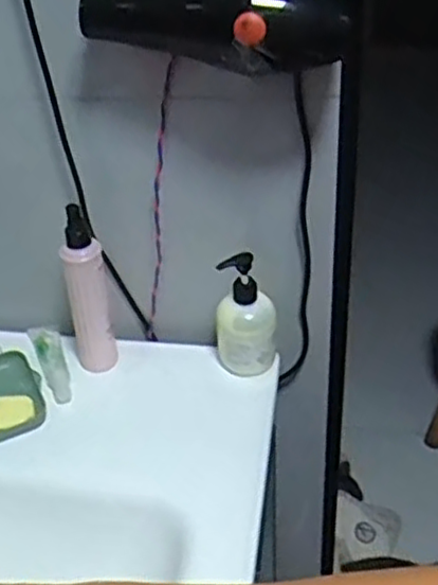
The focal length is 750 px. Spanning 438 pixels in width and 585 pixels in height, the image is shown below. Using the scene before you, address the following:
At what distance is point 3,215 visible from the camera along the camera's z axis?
89.5cm

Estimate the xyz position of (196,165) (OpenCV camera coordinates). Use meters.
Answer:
(-0.025, -0.140, 0.815)

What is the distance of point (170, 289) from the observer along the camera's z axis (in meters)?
0.91

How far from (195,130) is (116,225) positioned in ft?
0.55

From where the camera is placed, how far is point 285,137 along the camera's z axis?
77.5 centimetres

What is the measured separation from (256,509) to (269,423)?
11.3 cm

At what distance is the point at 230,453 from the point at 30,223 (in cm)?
36.5

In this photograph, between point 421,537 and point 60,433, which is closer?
point 60,433

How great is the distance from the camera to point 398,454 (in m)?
2.13

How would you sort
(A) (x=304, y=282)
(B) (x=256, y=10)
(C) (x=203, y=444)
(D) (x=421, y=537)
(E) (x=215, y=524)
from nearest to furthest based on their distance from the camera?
(B) (x=256, y=10)
(E) (x=215, y=524)
(C) (x=203, y=444)
(A) (x=304, y=282)
(D) (x=421, y=537)

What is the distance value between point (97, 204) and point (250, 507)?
1.231 ft

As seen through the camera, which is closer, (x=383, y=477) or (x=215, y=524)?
(x=215, y=524)

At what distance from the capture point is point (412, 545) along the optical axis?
6.974 feet

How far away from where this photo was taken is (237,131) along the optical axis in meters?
0.78

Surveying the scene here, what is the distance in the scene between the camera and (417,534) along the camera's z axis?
2.13 meters

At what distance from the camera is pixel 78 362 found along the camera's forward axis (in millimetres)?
896

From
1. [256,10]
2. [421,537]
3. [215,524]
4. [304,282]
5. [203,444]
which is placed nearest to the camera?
[256,10]

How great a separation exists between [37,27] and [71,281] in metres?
0.27

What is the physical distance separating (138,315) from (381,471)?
1.41m

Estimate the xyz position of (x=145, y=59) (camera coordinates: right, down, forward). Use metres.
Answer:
(-0.073, -0.230, 0.724)

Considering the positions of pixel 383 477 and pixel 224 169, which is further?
pixel 383 477

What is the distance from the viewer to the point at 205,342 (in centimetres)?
92.8

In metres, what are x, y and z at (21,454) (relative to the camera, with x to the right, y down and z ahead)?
(-0.208, 0.169, 0.791)
